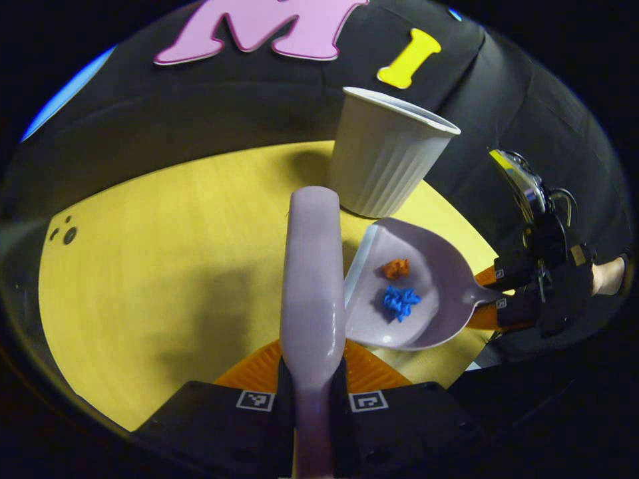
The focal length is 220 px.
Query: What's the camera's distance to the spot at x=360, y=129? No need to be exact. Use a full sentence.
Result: The distance between the lens and the spot at x=360, y=129 is 0.23 m.
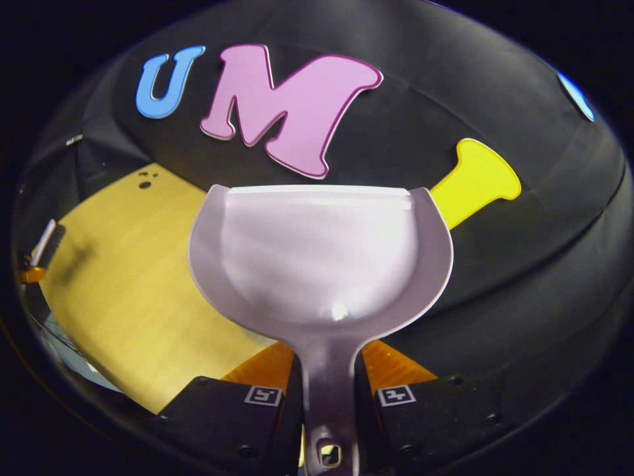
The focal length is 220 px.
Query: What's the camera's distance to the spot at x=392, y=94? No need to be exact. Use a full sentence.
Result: The distance between the lens and the spot at x=392, y=94 is 0.23 m.
